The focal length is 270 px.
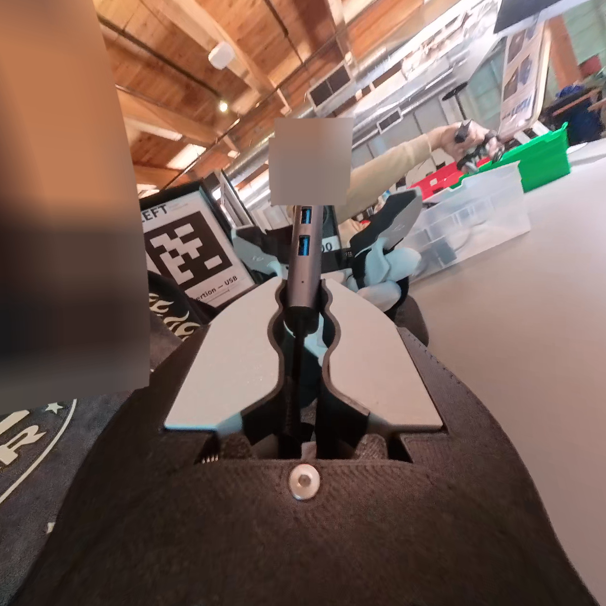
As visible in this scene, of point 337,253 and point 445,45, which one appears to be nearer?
point 337,253

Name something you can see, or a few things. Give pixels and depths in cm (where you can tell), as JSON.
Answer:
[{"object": "clear plastic box", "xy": [468, 221]}, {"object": "grey USB hub", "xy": [304, 266], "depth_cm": 12.8}, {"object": "green bin", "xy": [543, 163], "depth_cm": 63.7}]

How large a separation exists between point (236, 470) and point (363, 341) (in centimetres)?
5.3

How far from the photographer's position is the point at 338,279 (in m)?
0.24

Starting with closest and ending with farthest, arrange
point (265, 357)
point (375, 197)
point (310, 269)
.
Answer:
point (265, 357) < point (310, 269) < point (375, 197)

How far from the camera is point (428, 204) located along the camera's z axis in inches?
20.45

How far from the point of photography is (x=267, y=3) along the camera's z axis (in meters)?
2.88

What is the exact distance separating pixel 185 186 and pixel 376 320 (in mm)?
668

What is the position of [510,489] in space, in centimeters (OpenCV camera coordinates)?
(4.1, 3.7, 5.3)

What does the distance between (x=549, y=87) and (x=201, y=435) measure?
6.06 meters

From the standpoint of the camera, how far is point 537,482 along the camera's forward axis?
0.414 ft

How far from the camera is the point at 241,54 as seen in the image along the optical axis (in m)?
3.22

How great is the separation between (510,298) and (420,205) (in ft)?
0.63

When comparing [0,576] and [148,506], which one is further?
[0,576]

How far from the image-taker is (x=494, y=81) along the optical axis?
481.2 cm

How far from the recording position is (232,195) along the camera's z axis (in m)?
0.74

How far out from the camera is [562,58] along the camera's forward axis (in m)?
3.53

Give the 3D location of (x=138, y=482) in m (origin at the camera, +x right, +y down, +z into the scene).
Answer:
(-0.033, 0.035, 0.054)
